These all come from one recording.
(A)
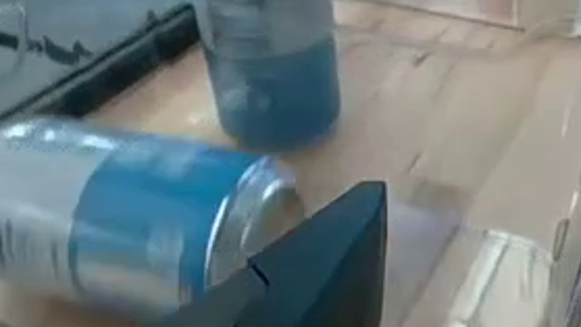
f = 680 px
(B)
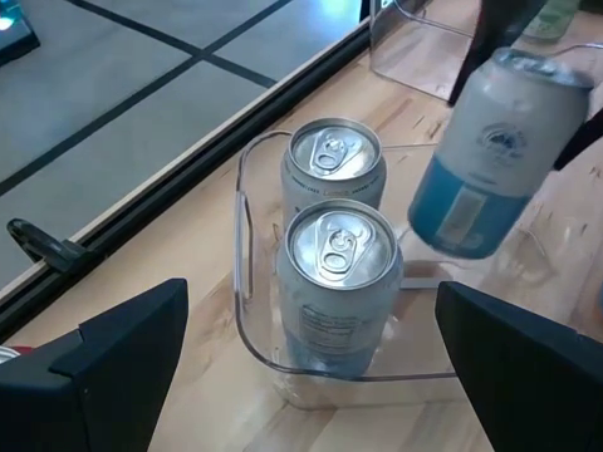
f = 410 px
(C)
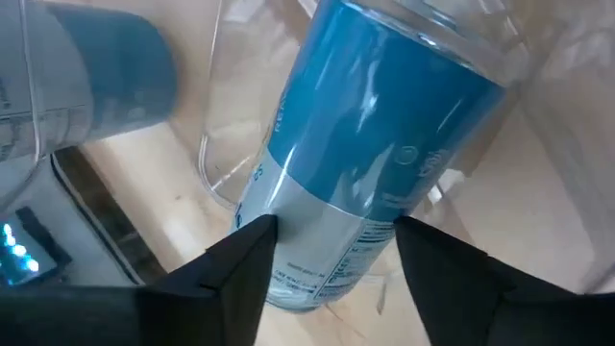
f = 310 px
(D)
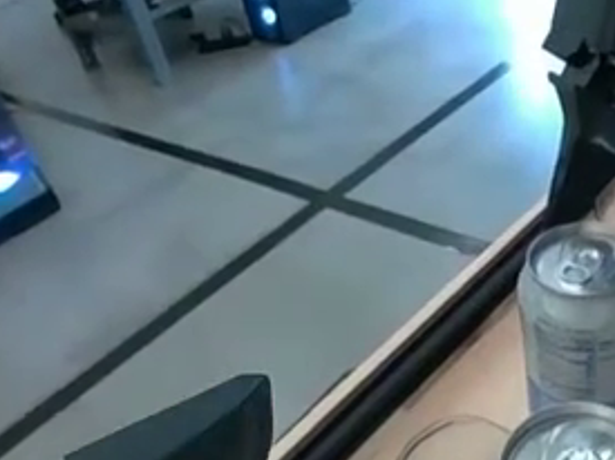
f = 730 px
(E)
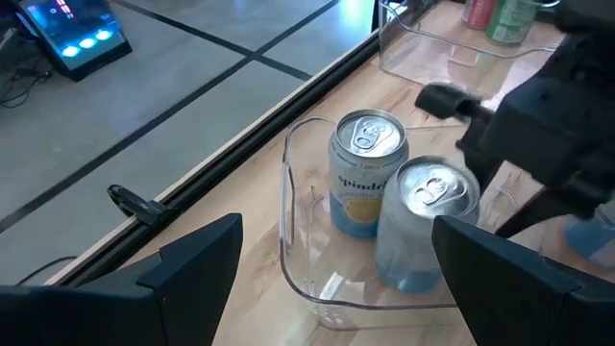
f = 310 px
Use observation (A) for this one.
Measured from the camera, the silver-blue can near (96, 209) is 10 in away.
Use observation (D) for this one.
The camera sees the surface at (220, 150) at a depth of 122 in.
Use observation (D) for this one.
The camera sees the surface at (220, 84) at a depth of 148 in.
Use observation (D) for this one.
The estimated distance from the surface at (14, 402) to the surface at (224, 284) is 25 in.
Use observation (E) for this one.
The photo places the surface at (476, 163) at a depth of 9 in.
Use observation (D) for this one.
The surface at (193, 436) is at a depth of 3 in.
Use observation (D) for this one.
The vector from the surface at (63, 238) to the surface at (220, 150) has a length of 27 in.
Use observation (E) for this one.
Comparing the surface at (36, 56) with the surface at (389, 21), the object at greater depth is the surface at (36, 56).
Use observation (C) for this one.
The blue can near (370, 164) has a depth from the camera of 3 in.
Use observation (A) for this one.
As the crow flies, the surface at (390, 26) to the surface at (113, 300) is 11 in.
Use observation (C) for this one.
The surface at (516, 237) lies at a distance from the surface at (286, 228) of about 4 in.
